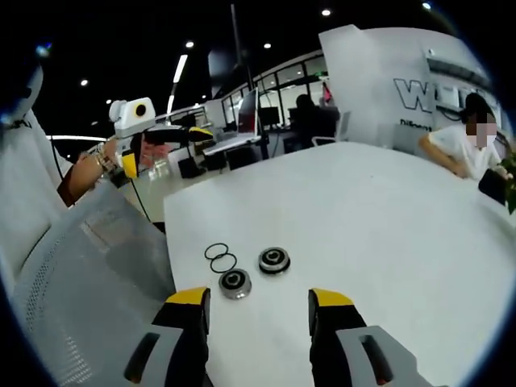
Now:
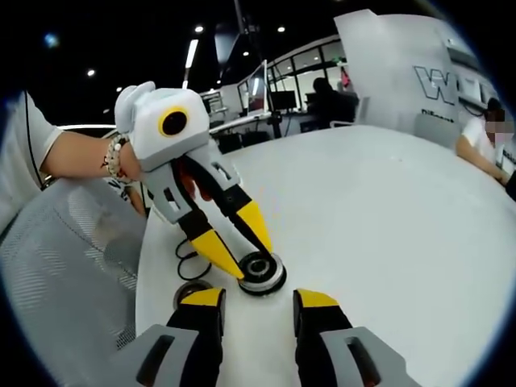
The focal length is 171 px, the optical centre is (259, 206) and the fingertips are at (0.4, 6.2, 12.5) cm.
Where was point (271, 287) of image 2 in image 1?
[282, 267]
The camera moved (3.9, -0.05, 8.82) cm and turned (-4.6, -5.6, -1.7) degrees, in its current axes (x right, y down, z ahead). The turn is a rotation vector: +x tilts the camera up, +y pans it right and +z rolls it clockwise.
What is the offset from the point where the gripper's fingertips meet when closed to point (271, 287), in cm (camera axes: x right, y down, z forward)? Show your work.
In image 1: (282, 267)
Lens distortion: small
Corrected for the turn = (282, 267) rotated by (4.6, 5.6, 1.7) degrees = (297, 254)
Parallax in y = 254 - 287 = -33 px
Pixels from centre = 254 - 206 = 48 px
Depth = (focal length * move down - pixels from centre * move ahead) / parallax = (171 * (-0.05) - 48 * 8.82) / (-33) = (-8.55 - 423.36) / (-33) = -431.91 / (-33) = 13.1 cm
Right of the camera ≈ 1.0 cm
Down from the camera ≈ 6.8 cm
Offset = (right, down, depth) - fingertips = (1.0, 6.8, 13.1) - (0.4, 6.2, 12.5) = (0.6, 0.6, 0.6) cm
Between the fingers? maybe
